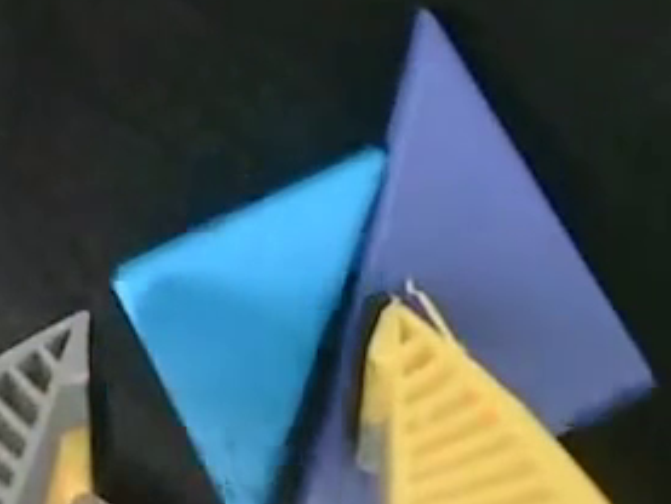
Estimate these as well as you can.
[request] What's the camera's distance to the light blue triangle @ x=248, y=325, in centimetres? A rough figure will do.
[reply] ~12 centimetres.
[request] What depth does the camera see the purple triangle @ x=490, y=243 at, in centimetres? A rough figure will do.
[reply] ~12 centimetres.
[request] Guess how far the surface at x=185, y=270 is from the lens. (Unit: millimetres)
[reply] ~122 millimetres.
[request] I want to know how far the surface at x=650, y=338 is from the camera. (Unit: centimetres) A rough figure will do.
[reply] ~13 centimetres.
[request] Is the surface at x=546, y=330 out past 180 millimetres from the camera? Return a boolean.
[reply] False
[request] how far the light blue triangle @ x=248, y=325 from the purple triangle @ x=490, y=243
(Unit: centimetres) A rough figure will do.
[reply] ~3 centimetres.
